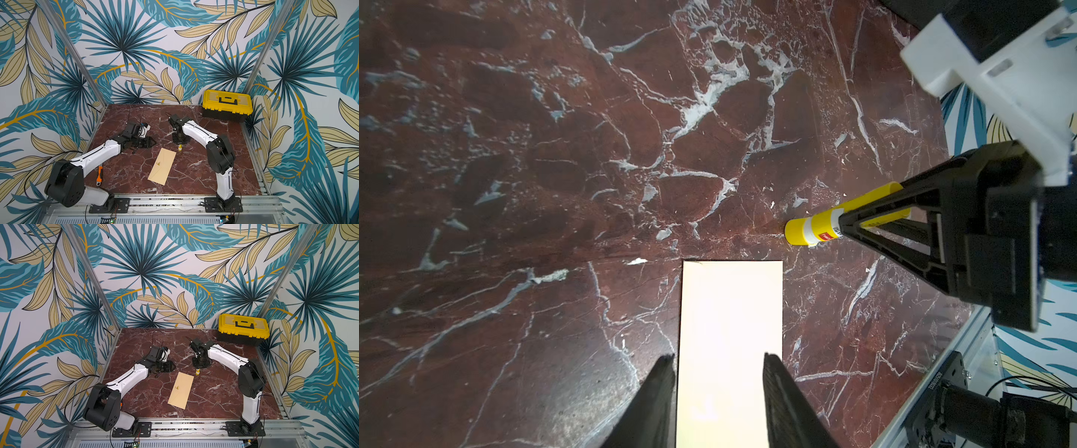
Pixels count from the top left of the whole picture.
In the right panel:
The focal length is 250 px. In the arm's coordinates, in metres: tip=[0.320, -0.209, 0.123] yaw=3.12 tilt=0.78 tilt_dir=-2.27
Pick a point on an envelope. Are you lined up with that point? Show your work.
Envelope: at (732, 302)
Where the gripper would land if lowered vertically: (640, 311)
Offset right in the image ~ 0.079 m
Offset up in the image ~ 0.000 m
Image right, in the arm's axes = (cos(yaw), sin(yaw)) = (cos(3.12), sin(3.12)) = (-1.000, 0.022)
Image up, in the arm's axes = (-sin(yaw), cos(yaw)) = (-0.022, -1.000)
Move = offset right * image right + offset up * image up = 0.079 * (-1.000, 0.022) + 0.000 * (-0.022, -1.000) = (-0.079, 0.002) m
New position = tip + move = (0.320, -0.209) + (-0.079, 0.002) = (0.241, -0.207) m
Distance to move = sqrt((-0.079)**2 + 0.002**2) = 0.079 m
Lined up (within 0.02 m)? 0.079 >= 0.02, so no
